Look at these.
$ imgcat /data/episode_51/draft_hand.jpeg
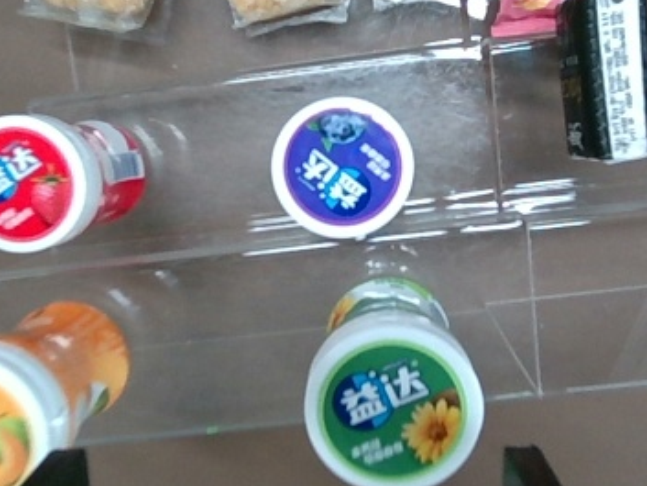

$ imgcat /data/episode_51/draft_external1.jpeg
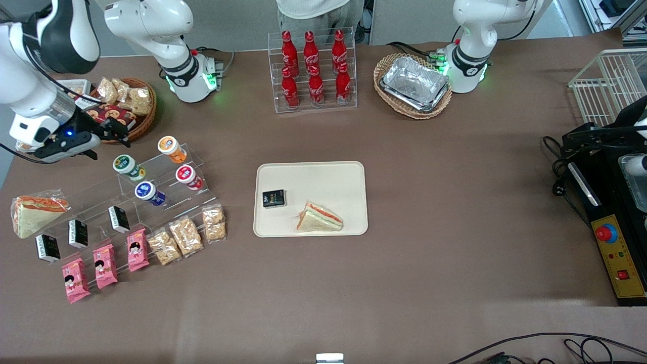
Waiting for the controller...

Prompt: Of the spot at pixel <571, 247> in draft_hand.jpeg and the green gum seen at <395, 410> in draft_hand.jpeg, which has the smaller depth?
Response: The green gum seen at <395, 410> in draft_hand.jpeg.

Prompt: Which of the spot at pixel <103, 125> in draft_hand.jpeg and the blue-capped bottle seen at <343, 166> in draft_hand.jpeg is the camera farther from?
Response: The spot at pixel <103, 125> in draft_hand.jpeg.

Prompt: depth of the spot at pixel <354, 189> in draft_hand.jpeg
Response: 0.269 metres.

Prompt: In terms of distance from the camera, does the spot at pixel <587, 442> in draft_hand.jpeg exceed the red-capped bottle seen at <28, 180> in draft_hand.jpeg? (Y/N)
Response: Y.

